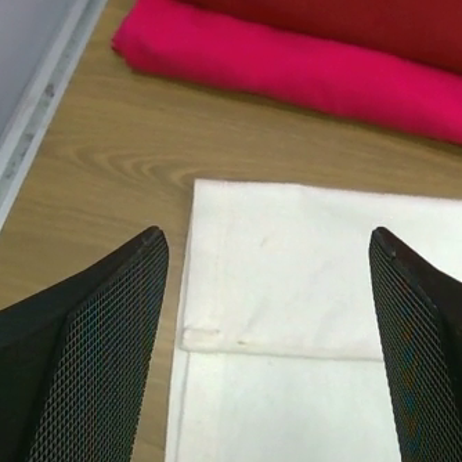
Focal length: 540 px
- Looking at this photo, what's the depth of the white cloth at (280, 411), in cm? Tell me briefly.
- Along the camera's viewing axis, the white cloth at (280, 411) is 30.5 cm out.
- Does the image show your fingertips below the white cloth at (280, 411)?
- No.
